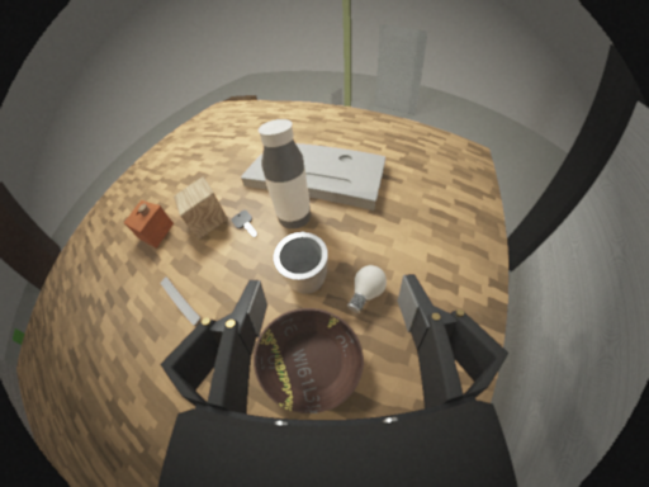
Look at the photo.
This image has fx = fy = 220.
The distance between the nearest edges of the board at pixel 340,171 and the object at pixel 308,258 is 9.0 cm.
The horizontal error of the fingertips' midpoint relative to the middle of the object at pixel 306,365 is 4.5 cm.
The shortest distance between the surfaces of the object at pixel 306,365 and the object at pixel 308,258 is 1.9 cm.
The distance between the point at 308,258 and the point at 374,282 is 7.3 cm.
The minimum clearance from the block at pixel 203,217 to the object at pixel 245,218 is 0.6 cm.
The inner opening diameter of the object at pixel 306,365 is 8.4 cm.
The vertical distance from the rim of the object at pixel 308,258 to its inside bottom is 4.0 cm.
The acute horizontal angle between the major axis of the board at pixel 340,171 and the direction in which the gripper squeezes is 19°.
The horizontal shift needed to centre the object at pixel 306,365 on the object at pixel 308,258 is 8.5 cm.
